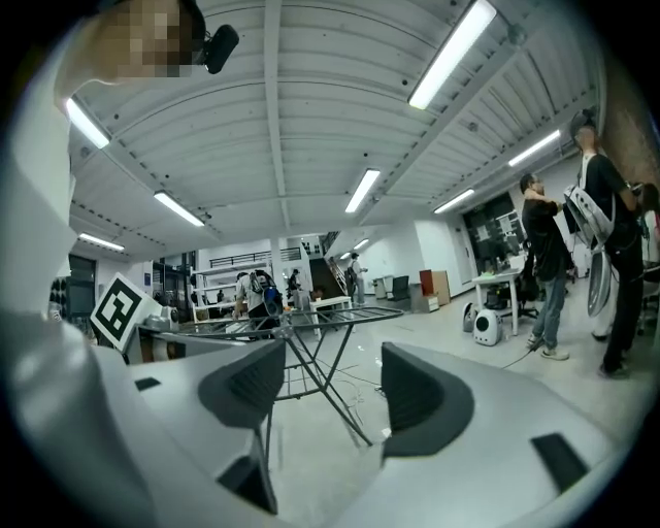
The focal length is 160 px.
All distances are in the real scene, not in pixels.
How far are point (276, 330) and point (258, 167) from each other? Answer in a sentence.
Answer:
As the crow flies, point (276, 330) to point (258, 167) is 2.34 m.
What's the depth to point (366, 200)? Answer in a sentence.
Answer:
The photo places point (366, 200) at a depth of 3.52 m.
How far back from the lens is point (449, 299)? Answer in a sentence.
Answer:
The z-distance from the camera to point (449, 299) is 3.54 m.
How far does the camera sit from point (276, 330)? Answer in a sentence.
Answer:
The distance from the camera to point (276, 330) comes out to 0.61 m.
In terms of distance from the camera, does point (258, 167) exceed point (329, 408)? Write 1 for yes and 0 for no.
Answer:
1
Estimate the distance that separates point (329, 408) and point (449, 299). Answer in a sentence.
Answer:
The segment joining point (329, 408) and point (449, 299) has a length of 4.01 m.
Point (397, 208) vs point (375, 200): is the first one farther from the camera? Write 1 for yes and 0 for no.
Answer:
1
